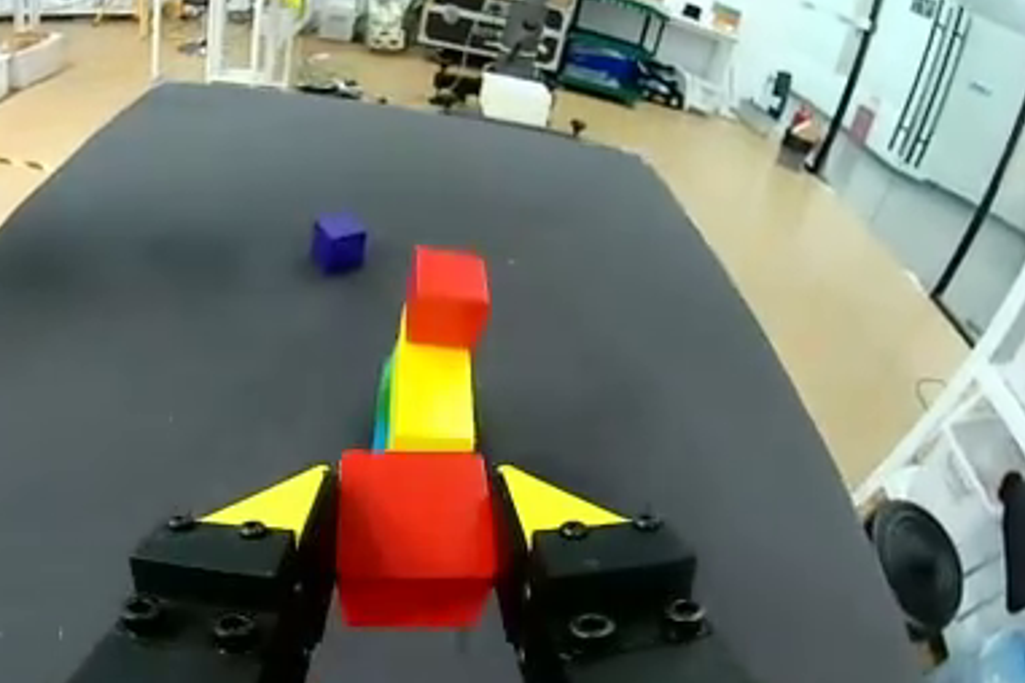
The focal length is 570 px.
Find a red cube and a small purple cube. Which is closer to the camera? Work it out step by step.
Red cube: at (450, 280), depth ≈ 23.6 cm
Small purple cube: at (343, 235), depth ≈ 41.0 cm
Comparison: 23.6 < 41.0
Closer to the camera: red cube
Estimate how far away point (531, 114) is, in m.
2.51
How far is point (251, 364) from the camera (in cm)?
32.9
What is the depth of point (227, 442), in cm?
28.1
